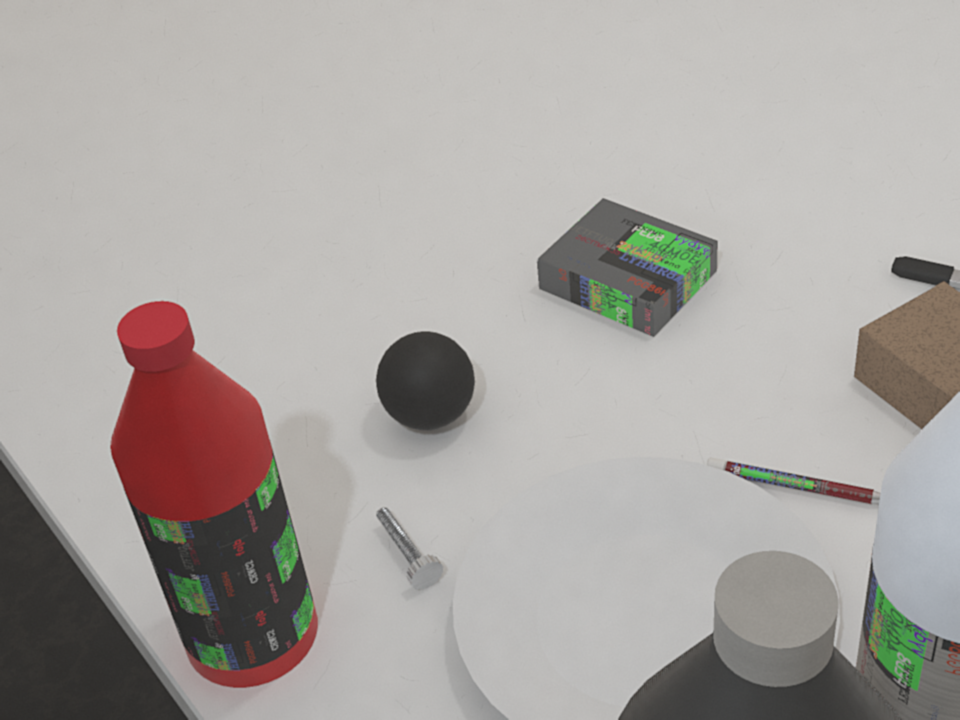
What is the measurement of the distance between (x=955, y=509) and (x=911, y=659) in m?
0.080

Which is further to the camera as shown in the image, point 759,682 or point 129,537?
point 129,537

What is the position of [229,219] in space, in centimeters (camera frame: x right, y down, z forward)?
(-17.3, -9.7, 102.0)

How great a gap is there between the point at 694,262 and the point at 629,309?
51mm

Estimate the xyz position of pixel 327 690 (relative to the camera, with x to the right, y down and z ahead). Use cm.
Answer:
(-7.5, 16.3, 72.8)

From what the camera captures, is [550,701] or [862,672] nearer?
[862,672]

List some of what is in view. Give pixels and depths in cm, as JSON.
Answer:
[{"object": "ball", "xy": [425, 380], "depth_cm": 81.4}, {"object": "bottle", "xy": [210, 505], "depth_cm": 64.4}]

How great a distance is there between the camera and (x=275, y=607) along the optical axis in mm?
705

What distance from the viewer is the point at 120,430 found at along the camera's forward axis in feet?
2.105

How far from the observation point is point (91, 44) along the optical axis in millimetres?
1213

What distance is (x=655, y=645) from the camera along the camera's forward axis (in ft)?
2.379

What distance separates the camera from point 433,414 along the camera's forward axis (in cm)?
82.2

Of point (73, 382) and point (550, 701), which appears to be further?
point (73, 382)

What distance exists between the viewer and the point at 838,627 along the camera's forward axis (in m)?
0.704

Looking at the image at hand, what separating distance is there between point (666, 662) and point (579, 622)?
0.049 m

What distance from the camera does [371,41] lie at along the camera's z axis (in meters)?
1.176

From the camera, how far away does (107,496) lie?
2.748 ft

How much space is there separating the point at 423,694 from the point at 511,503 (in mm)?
114
